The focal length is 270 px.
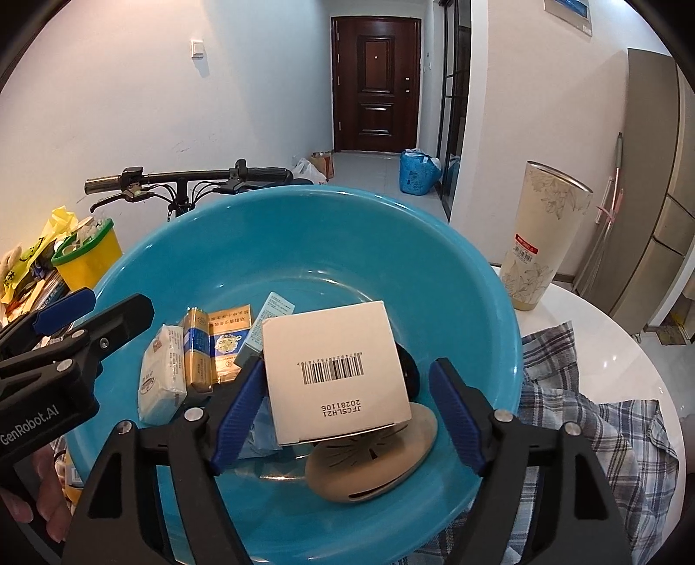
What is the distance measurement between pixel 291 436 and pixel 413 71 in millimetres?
4045

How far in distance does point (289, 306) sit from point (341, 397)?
15.4cm

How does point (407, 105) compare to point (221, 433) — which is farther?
point (407, 105)

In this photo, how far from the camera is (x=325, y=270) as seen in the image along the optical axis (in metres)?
0.304

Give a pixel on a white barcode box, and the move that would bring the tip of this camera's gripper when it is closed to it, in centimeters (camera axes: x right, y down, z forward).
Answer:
(335,374), offset (-0.6, -0.2, -2.2)

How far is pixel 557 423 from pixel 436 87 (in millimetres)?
3181

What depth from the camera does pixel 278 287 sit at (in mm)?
298

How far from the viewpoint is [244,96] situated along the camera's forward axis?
1146 mm

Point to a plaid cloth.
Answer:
(600, 417)

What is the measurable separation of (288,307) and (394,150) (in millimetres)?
3922

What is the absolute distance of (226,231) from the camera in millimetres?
277

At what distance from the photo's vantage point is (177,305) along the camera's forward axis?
24.4 centimetres

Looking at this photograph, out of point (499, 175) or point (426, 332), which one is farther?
point (499, 175)

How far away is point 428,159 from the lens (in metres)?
2.180

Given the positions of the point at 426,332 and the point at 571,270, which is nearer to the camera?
the point at 426,332

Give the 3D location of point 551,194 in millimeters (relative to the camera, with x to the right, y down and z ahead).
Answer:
(195, -91, 186)

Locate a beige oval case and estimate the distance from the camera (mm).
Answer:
(374,461), 104 mm

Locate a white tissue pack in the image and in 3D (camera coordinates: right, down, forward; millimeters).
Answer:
(161, 374), at (-137, 62, 157)

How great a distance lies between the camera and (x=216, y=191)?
0.493 meters

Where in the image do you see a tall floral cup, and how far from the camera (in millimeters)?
[543, 239], 216 millimeters

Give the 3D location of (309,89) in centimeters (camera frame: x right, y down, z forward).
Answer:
(-36.9, -204.2, 213.2)

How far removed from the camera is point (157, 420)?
14.8 cm

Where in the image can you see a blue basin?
(183, 261)
